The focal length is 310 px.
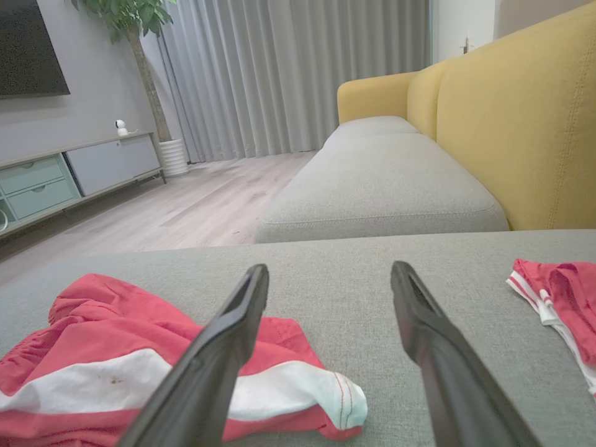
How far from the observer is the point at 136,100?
340.7cm

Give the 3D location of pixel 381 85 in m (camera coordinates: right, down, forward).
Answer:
(0.709, -1.166, 2.624)

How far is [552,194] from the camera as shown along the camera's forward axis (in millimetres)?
500

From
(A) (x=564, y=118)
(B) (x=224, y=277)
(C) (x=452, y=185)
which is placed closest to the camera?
(B) (x=224, y=277)

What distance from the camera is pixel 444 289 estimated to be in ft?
0.927

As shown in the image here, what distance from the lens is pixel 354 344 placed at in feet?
0.778

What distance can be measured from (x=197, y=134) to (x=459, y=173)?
3.858 m

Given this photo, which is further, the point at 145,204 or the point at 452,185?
the point at 145,204

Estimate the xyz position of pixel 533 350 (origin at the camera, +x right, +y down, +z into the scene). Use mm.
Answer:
(173, 93, 201)

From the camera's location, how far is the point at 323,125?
146.32 inches

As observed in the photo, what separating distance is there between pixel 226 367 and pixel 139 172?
313.7cm

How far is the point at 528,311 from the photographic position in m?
0.236

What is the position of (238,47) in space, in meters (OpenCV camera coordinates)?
(-0.650, -1.952, 3.611)

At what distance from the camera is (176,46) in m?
3.750

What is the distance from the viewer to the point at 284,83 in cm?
364.5

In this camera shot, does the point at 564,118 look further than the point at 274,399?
Yes

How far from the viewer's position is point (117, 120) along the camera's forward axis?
3.137m

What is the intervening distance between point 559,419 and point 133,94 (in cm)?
396.1

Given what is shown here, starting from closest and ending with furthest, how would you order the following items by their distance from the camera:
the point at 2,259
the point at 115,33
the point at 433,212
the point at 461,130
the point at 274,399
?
the point at 274,399 < the point at 433,212 < the point at 461,130 < the point at 2,259 < the point at 115,33

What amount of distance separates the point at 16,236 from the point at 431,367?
295.5 centimetres

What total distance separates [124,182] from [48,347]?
9.014 ft

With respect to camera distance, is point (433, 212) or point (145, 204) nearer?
point (433, 212)

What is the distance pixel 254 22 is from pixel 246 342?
4068mm
